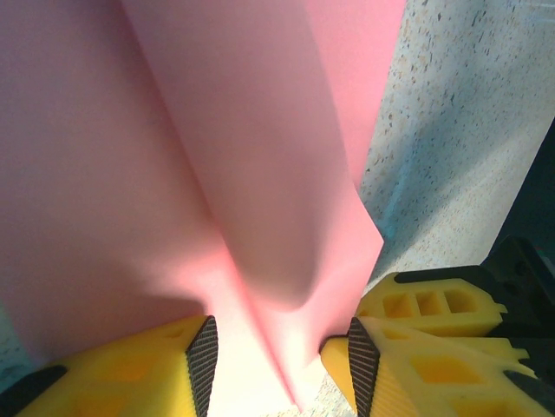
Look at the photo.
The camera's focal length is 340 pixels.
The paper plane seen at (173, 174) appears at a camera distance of 0.068 m.
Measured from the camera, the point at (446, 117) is 0.160 m away.
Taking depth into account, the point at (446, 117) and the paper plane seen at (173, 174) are 0.142 m apart.
